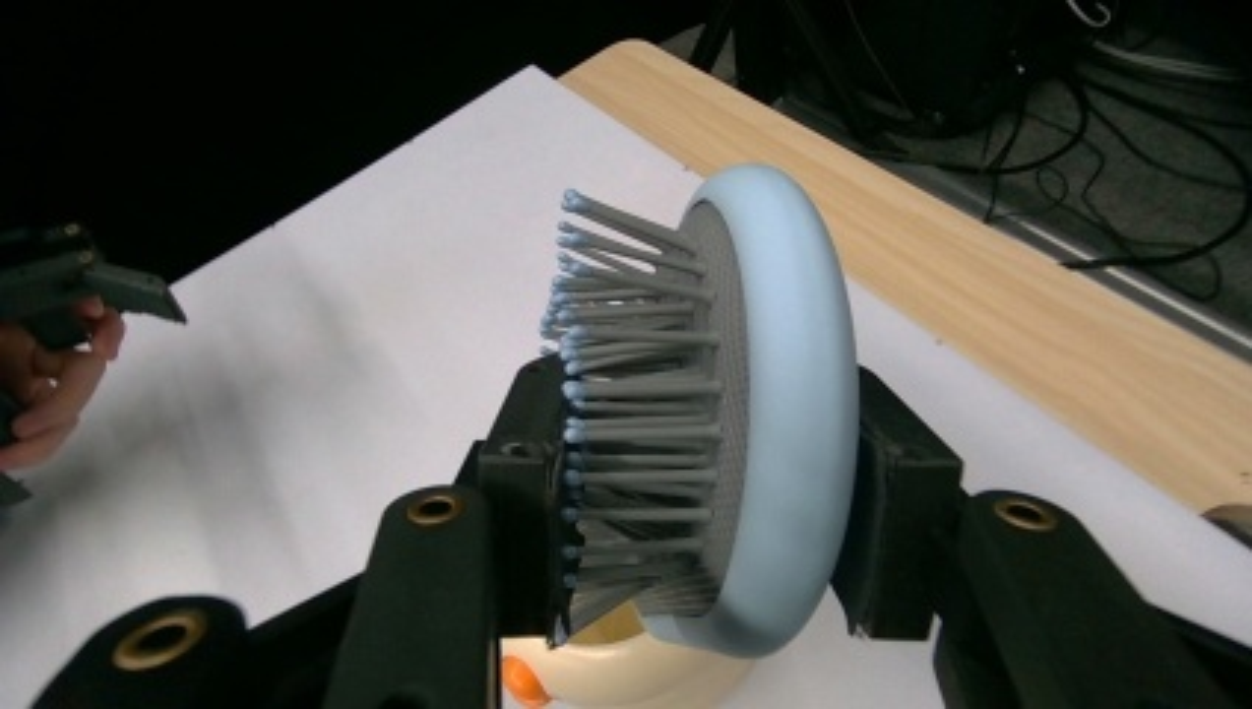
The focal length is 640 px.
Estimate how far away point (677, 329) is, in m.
0.09
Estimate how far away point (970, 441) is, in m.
0.29
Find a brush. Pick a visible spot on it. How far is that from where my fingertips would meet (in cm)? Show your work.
Where the fingertips would meet: at (675, 391), depth: about 11.2 cm
Brush: at (698, 326), depth: about 8.8 cm
Forward = object depth - fingertip depth = 8.8 - 11.2 = -2.4 cm
Right of the fingertips: about 0.1 cm
Down from the fingertips: about -1.0 cm
Total distance = sqrt(forward^2 + right^2 + down^2) = sqrt((-2.4)^2 + 0.1^2 + (-1.0)^2) = 2.6 cm
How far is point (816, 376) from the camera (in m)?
0.07
